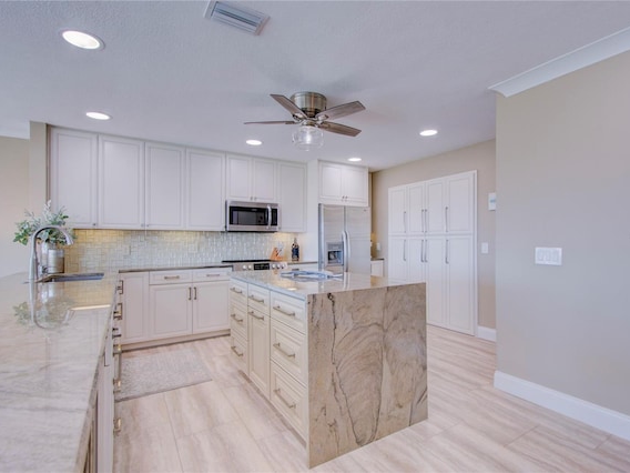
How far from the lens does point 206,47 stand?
1993 mm

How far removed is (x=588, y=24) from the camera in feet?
5.88

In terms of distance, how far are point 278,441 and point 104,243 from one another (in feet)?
10.4

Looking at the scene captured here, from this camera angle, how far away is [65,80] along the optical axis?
7.87 feet

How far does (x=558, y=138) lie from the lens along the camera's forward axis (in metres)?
2.24

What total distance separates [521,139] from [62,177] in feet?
14.1

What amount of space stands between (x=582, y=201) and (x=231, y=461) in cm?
266

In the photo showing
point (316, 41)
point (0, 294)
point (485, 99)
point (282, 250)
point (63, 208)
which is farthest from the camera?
point (282, 250)

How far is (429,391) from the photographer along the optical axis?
2561 mm

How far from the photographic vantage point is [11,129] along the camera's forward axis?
349 centimetres

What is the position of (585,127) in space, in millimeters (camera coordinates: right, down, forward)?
(1742, -705, 2110)

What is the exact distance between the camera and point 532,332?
238cm

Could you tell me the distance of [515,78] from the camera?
2358 millimetres

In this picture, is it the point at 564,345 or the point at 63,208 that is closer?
the point at 564,345

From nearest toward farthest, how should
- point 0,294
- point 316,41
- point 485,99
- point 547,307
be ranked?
point 0,294 → point 316,41 → point 547,307 → point 485,99

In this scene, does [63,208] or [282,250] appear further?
[282,250]

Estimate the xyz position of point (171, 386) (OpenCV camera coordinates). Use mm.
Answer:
(-1175, 1228, 2693)

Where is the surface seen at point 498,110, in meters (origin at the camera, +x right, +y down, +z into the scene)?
(1.46, -1.00, 2.60)

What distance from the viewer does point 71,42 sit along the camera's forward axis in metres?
1.94

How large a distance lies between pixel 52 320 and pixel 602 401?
2.91 m

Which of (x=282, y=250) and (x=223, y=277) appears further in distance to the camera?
(x=282, y=250)

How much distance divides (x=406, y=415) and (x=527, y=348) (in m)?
1.09

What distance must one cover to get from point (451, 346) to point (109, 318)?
3432 mm
